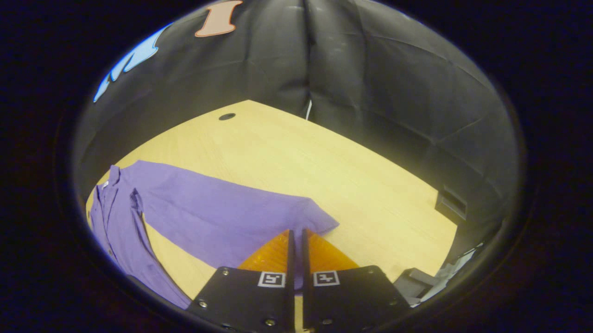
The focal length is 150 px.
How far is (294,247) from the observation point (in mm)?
104

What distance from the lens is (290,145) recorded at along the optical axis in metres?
0.256

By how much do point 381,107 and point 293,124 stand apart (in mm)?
310

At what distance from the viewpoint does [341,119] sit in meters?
0.521

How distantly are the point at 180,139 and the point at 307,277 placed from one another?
43.2cm

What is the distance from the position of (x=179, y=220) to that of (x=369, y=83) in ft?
1.960

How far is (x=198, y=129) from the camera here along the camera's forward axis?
333 millimetres

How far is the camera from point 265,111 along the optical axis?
1.305 ft

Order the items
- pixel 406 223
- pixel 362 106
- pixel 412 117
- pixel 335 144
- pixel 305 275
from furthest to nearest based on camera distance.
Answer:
pixel 362 106
pixel 412 117
pixel 335 144
pixel 406 223
pixel 305 275

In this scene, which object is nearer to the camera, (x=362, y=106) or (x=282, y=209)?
(x=282, y=209)

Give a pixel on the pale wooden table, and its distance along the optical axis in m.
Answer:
(296, 152), 0.240 m

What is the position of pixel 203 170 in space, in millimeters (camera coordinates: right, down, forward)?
(-154, 0, 211)

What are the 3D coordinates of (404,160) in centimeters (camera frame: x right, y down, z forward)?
(36.7, -3.8, 41.2)

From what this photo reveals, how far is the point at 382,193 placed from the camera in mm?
175

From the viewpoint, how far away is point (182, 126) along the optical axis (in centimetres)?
36.9

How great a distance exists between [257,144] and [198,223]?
180mm

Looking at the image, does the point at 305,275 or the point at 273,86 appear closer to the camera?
the point at 305,275

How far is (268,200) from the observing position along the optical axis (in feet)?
0.552
